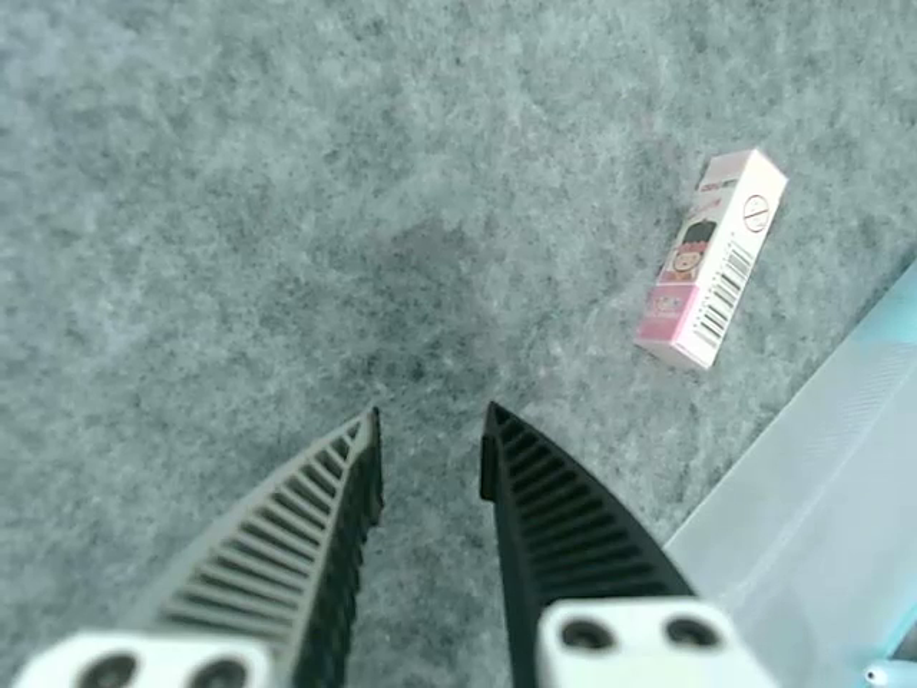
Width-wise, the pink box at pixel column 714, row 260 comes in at 2.5 cm.
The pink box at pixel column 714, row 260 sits 19.9 cm from the camera.
